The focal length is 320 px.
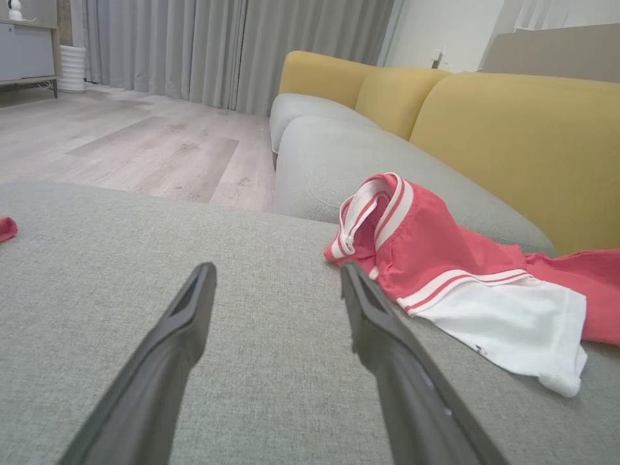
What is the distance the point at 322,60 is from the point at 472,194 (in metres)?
2.266

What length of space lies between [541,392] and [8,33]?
2.731m

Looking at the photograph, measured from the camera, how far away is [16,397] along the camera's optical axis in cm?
13.1

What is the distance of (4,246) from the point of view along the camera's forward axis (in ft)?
0.725

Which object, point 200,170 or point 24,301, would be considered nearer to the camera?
point 24,301

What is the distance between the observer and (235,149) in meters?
2.019

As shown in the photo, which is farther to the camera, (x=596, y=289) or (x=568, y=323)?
(x=596, y=289)

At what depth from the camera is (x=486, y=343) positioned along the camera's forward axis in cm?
24.1

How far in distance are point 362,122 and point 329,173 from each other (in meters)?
1.065

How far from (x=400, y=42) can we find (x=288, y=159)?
8.145ft

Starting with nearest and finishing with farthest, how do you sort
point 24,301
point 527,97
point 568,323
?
1. point 24,301
2. point 568,323
3. point 527,97

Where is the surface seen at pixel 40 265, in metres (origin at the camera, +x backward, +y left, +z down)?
(-0.211, 0.201, 0.024)

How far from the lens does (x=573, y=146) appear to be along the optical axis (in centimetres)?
76.7

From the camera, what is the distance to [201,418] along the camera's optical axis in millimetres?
147

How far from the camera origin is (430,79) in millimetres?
1583

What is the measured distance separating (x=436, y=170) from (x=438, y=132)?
535mm

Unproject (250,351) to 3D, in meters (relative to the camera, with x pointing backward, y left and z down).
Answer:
(-0.189, 0.036, 0.073)

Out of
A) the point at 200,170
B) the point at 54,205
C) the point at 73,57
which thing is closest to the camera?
the point at 54,205

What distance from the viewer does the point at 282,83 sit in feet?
8.904

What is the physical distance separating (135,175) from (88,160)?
9.94 inches

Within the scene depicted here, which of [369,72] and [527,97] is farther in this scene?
[369,72]

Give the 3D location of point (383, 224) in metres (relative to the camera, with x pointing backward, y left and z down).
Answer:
(-0.296, -0.066, -0.007)

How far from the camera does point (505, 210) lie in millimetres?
751
